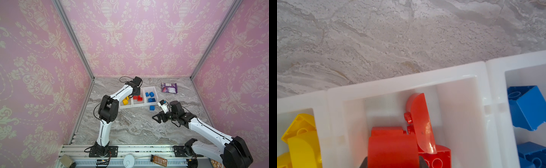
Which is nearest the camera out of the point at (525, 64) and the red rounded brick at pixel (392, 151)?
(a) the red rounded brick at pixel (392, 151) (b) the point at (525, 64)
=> a
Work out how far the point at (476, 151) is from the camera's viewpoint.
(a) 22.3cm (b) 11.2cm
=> b
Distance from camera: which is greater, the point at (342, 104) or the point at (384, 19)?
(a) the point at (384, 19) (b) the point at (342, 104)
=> a
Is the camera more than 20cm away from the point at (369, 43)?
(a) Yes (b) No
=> b
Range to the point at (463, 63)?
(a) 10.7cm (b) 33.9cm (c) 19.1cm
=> c
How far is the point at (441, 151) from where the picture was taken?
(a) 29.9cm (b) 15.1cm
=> b
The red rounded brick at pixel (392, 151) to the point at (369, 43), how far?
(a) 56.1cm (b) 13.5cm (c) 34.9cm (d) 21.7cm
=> b
